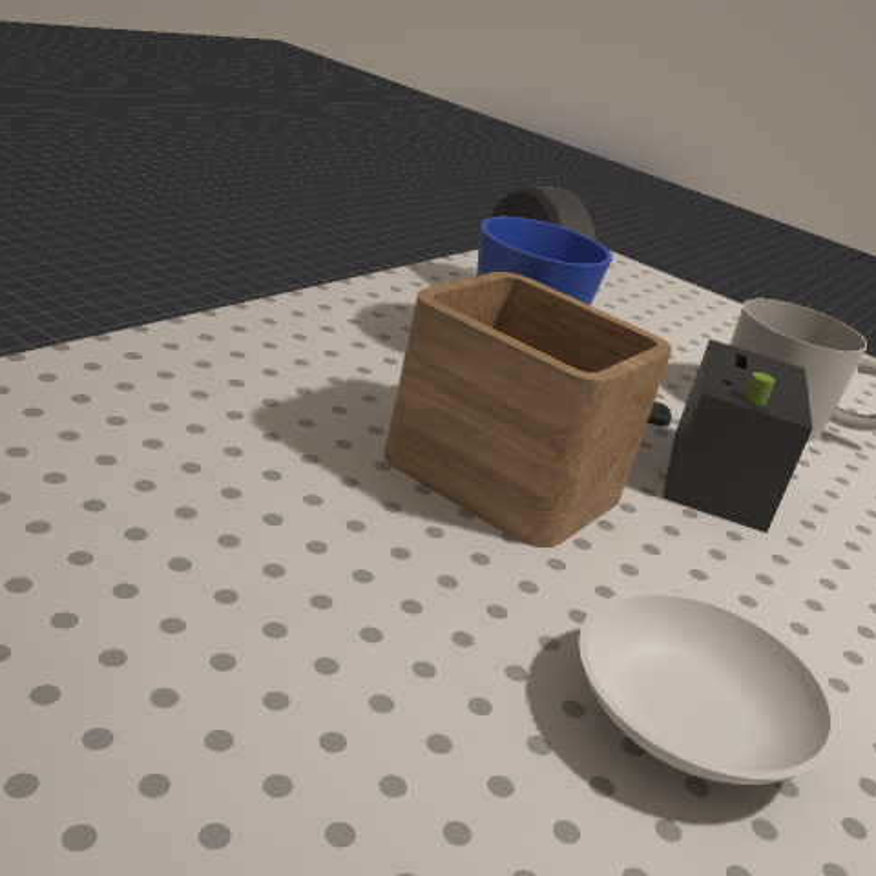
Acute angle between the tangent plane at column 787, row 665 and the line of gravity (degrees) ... 33°
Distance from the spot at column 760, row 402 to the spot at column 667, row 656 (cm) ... 15cm
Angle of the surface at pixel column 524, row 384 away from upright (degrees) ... 0°
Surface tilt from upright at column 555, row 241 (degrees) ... 9°
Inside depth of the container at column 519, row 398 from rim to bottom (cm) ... 7cm
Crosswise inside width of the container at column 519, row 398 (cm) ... 7cm
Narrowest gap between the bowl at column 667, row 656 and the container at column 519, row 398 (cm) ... 6cm
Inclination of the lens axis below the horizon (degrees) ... 28°
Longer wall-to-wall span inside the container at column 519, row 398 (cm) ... 8cm
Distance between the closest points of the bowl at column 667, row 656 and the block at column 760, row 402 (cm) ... 11cm
